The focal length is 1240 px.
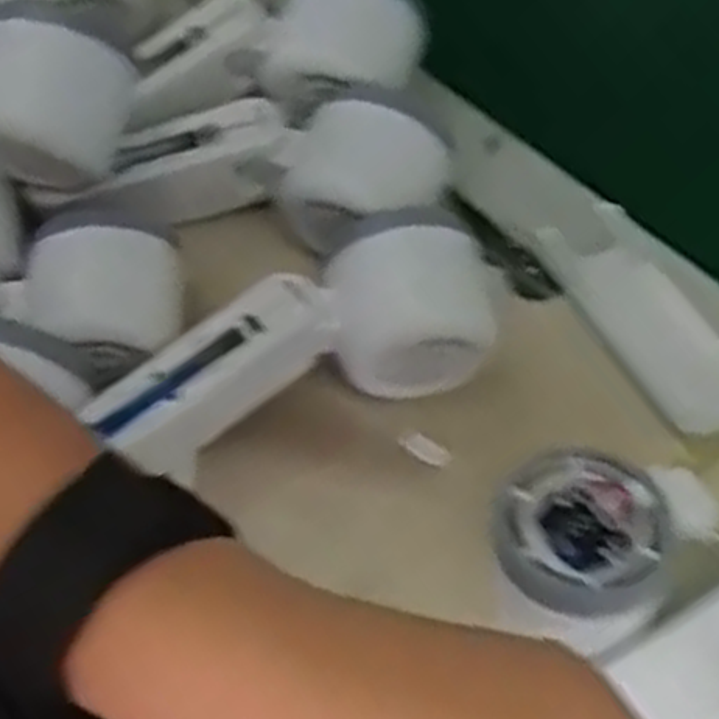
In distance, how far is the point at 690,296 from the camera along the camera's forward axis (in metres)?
0.489

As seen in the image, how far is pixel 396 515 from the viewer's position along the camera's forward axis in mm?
449

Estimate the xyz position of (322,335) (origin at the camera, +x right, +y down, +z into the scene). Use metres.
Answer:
(-0.013, -0.009, 0.443)

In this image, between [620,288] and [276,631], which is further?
[620,288]

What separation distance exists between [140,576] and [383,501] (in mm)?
201

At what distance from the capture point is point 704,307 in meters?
0.487

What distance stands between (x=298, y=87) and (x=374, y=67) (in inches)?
1.29

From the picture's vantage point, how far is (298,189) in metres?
0.473

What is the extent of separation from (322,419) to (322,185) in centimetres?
8.8

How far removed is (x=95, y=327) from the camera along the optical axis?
43.6 cm

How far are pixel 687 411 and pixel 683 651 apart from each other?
0.307 ft

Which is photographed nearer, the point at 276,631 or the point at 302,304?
the point at 276,631

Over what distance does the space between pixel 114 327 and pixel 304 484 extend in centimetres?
8.9

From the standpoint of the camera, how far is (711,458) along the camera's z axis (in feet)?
1.522

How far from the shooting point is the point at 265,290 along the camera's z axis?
0.442 metres

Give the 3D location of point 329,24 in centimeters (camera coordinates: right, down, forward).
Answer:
(-1.2, -13.3, 48.6)

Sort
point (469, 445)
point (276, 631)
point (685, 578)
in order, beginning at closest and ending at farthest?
1. point (276, 631)
2. point (685, 578)
3. point (469, 445)

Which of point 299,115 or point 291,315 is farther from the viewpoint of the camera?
point 299,115

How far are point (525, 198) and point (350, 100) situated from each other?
0.090 metres

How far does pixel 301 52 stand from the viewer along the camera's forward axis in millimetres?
491

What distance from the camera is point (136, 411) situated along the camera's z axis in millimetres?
417

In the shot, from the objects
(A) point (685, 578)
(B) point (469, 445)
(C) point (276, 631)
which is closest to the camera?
(C) point (276, 631)

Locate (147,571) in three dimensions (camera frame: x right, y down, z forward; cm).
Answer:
(-4.5, 4.4, 26.0)
